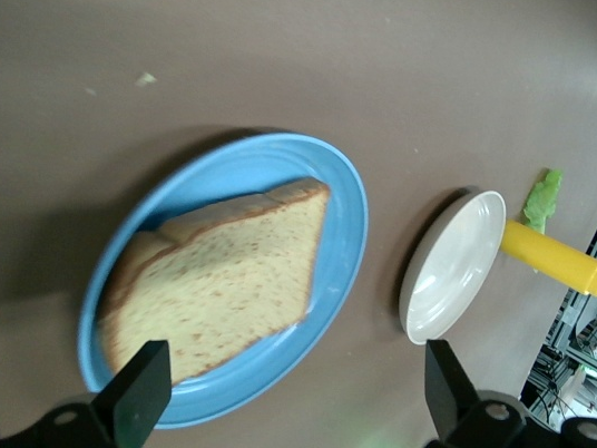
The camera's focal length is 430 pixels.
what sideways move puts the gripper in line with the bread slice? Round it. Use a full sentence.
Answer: I need to move sideways to line up with the bread slice, and the move is 5 centimetres to the left.
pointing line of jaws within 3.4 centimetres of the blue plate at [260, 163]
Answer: Nope
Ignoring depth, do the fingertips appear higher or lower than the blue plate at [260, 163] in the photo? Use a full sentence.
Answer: In the photo, the fingertips appear lower than the blue plate at [260, 163].
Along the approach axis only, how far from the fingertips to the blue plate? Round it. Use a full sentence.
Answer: In the pointing direction, the distance still to close between the jaws and the blue plate is 10 centimetres.
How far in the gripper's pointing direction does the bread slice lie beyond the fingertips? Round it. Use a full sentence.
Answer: Only counting the approach direction, the bread slice is forward of the fingertip plane by 8 centimetres.
